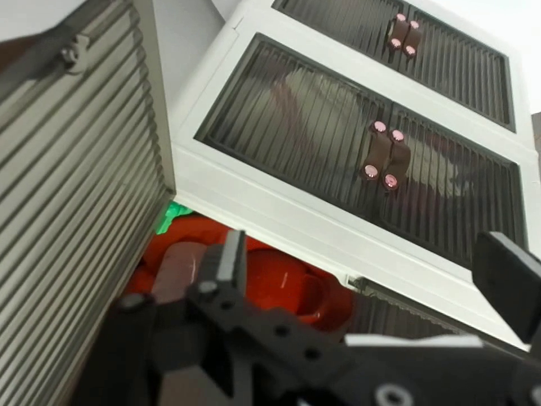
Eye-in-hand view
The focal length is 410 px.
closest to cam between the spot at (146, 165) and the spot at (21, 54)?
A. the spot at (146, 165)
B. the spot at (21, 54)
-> B.
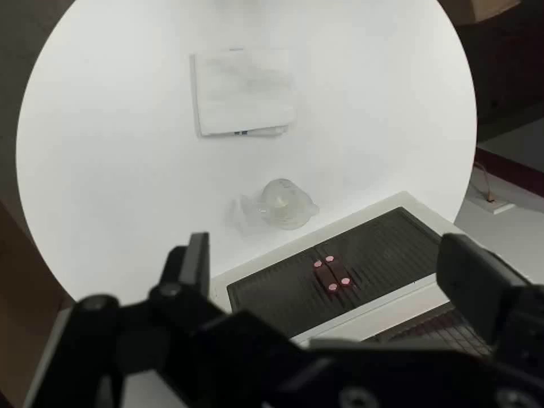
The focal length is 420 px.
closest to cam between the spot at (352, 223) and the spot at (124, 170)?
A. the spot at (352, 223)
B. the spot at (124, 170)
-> B.
